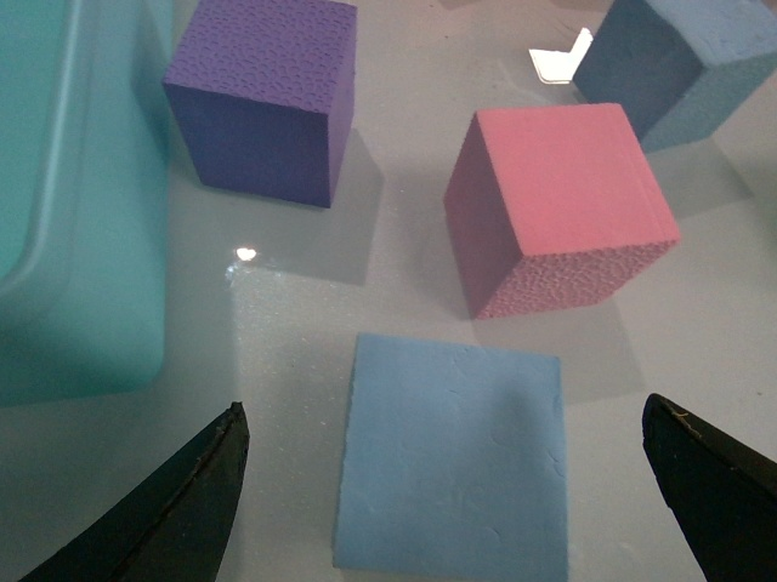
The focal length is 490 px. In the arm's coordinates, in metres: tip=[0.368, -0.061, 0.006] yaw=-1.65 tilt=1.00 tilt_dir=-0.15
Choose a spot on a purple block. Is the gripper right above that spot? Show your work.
Purple block: at (260, 75)
Spot straight below the gripper: (406, 429)
Offset right in the picture ≈ -0.054 m
Offset up in the picture ≈ 0.118 m
Picture right, in the arm's axes = (cos(yaw), sin(yaw)) = (cos(-1.65), sin(-1.65)) = (-0.079, -0.997)
Picture up, in the arm's axes = (-sin(yaw), cos(yaw)) = (0.997, -0.079)
Move = offset right × picture right + offset up × picture up = -0.054 × (-0.079, -0.997) + 0.118 × (0.997, -0.079) = (0.122, 0.045) m
Target = tip + move = (0.368, -0.061) + (0.122, 0.045) = (0.490, -0.016) m
Length of the move = √(0.122² + 0.045²) = 0.130 m
Lined up (within 0.02 m)? 0.130 ≥ 0.02, so no
